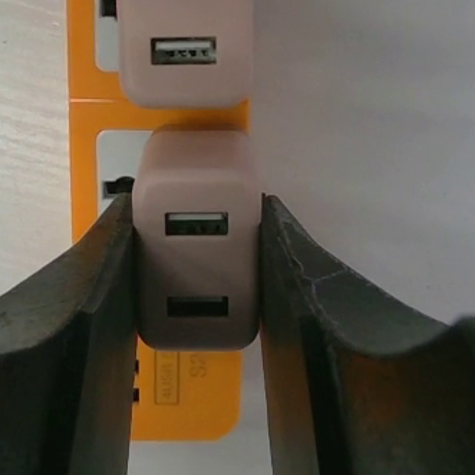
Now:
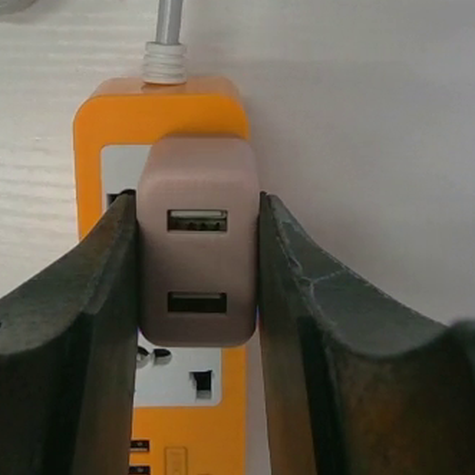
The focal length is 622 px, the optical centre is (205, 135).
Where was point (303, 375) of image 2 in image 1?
on the gripper
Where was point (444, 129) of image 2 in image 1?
out of view
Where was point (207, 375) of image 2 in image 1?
hidden
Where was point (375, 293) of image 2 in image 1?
on the gripper
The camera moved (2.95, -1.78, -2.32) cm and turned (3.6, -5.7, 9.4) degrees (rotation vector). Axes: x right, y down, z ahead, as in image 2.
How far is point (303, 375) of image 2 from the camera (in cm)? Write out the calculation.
Match in image 1: it moves with the camera, so can't triangulate
Depth by eye ~ 6.5 cm
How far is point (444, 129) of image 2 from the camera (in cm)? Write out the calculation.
Match in image 1: out of view, so can't triangulate
Depth by eye ~ 21.5 cm
